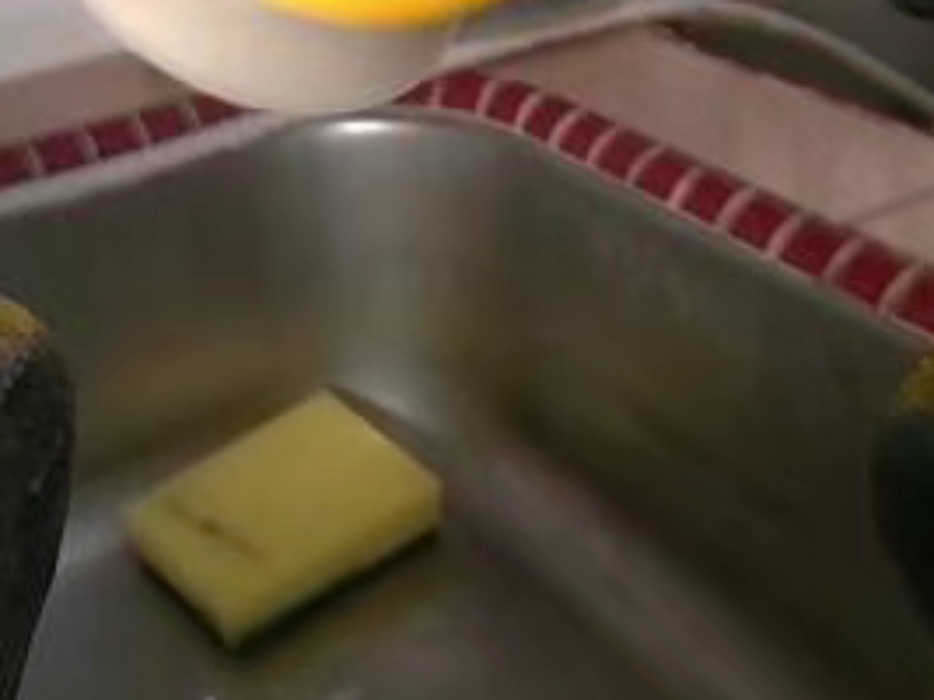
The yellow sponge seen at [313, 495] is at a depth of 50 cm.
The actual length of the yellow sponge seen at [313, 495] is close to 9 cm.
